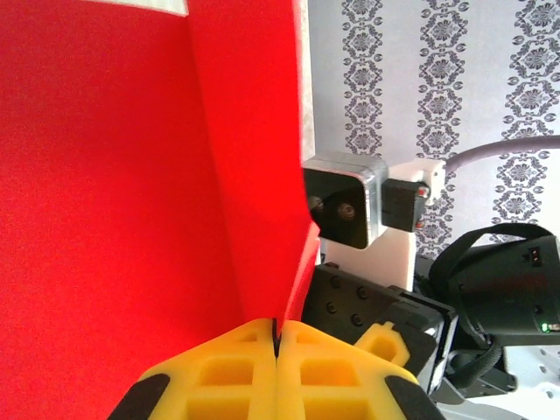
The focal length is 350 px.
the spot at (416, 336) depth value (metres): 0.139
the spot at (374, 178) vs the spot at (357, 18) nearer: spot at (374, 178)
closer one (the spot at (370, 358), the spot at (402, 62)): spot at (370, 358)
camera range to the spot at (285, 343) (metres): 0.076
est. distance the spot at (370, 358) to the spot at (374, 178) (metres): 0.099
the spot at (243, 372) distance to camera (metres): 0.071
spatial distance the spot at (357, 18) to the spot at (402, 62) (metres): 0.112
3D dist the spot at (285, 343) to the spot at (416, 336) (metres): 0.086
